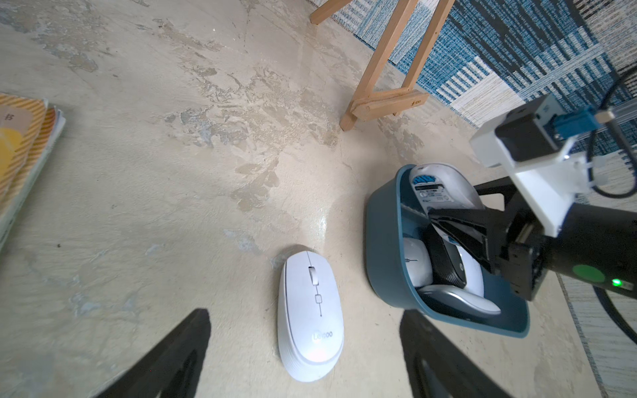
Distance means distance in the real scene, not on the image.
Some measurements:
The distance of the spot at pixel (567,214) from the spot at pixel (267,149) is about 0.267 metres.
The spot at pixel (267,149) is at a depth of 0.256 metres.
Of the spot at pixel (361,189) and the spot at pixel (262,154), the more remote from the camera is the spot at pixel (361,189).
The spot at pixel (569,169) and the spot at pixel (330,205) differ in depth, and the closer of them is the spot at pixel (569,169).
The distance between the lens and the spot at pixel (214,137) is 0.229 metres.
